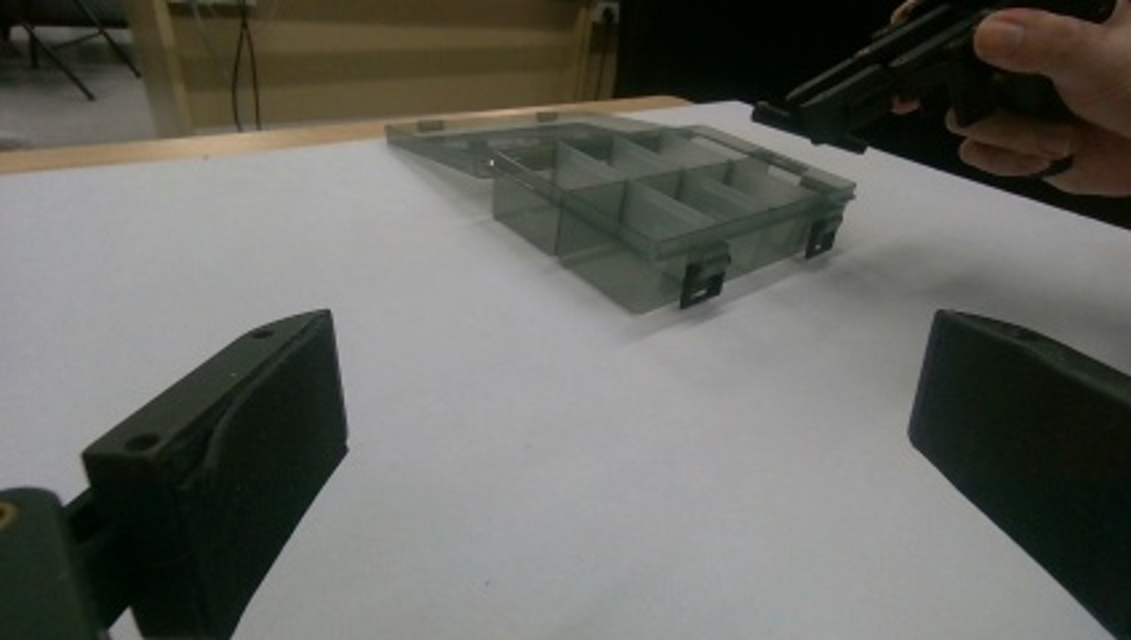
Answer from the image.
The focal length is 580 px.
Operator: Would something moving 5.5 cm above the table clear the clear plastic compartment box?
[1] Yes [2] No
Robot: 1
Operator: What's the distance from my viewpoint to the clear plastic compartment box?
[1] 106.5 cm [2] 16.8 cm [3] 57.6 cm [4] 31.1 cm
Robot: 4
